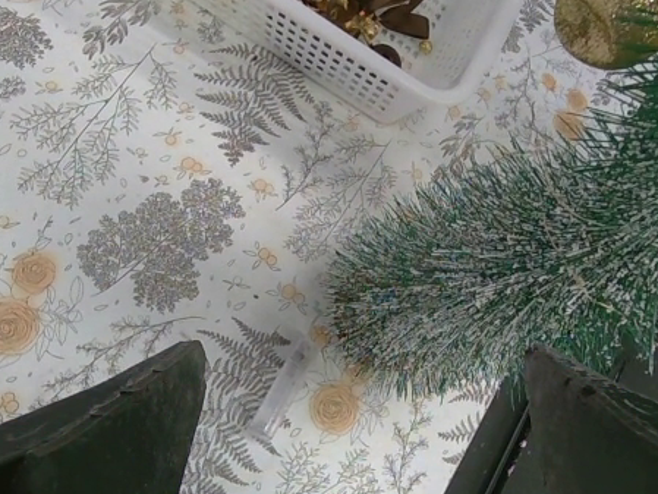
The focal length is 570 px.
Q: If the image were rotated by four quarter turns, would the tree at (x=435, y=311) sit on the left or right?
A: Right
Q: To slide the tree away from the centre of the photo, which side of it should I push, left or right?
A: Left
